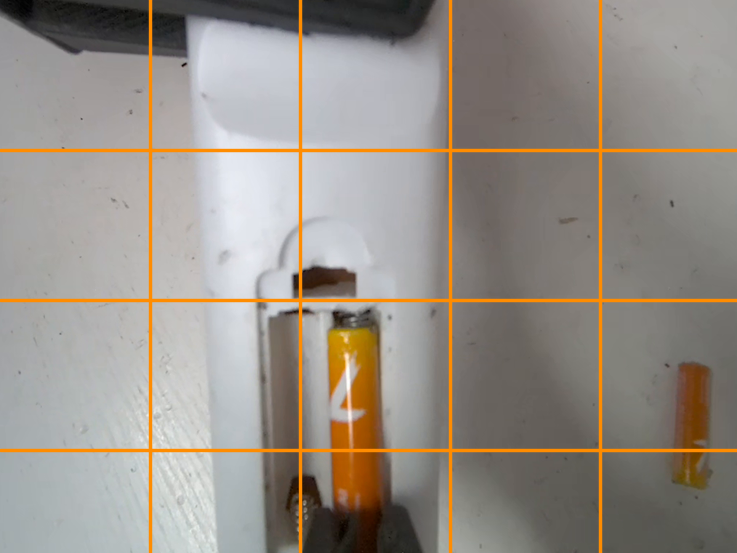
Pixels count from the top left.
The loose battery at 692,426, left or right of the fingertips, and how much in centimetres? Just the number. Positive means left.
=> -12.8
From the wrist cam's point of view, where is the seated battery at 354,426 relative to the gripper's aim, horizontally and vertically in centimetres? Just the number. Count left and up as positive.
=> [0.0, 1.8]
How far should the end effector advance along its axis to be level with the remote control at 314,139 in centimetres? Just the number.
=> 2.5
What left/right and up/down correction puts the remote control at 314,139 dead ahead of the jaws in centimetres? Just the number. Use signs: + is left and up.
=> [0.7, 6.5]
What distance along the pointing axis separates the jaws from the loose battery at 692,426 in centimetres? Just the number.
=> 7.5
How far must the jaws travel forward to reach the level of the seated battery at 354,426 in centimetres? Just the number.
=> 0.7
